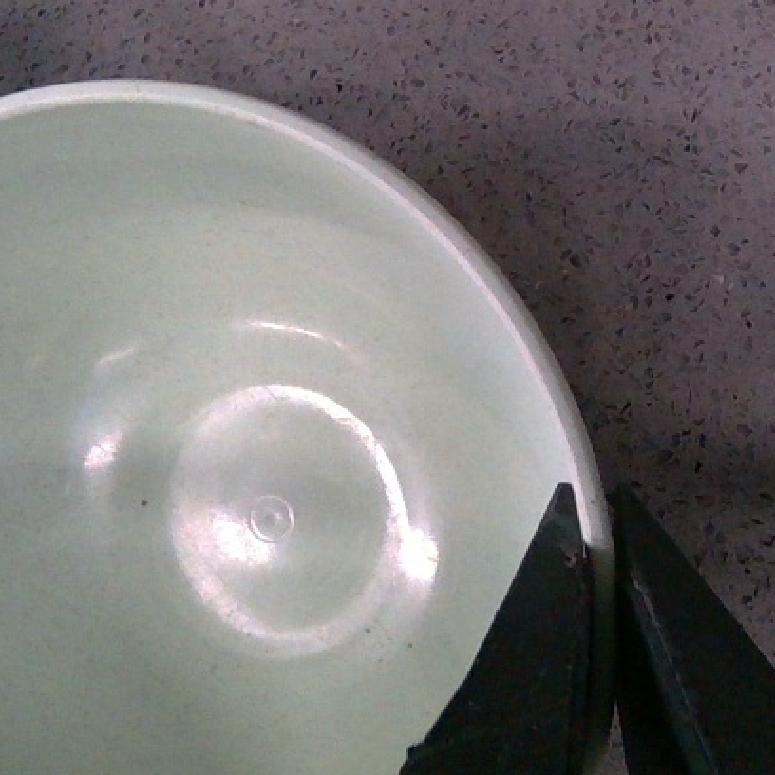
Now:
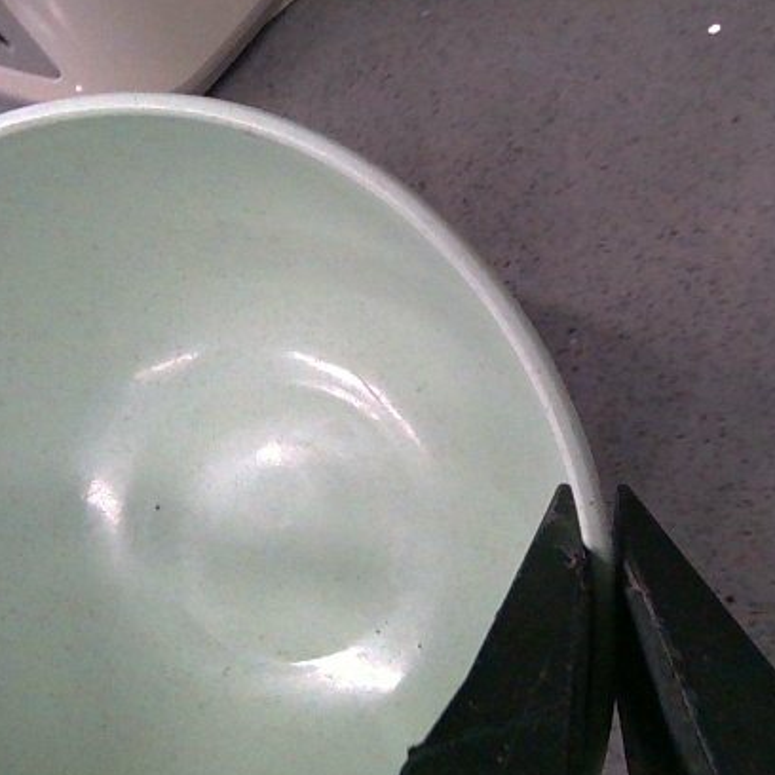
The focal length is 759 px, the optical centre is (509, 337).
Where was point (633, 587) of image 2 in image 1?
on the gripper
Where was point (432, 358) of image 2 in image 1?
moved
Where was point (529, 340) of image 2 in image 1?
moved
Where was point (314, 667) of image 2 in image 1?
moved
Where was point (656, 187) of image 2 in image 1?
out of view
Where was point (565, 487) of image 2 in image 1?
on the gripper
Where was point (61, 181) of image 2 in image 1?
moved
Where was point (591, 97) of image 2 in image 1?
out of view
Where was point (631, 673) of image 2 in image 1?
on the gripper
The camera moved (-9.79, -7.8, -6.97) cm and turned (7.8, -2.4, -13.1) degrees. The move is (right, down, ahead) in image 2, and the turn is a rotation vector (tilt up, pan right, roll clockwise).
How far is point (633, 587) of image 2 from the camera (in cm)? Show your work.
Same point in image 1: it moves with the camera, so can't triangulate
Depth ≈ 7.9 cm
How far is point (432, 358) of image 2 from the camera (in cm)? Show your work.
Same point in image 1: it moved, so can't triangulate
Depth ≈ 13.2 cm
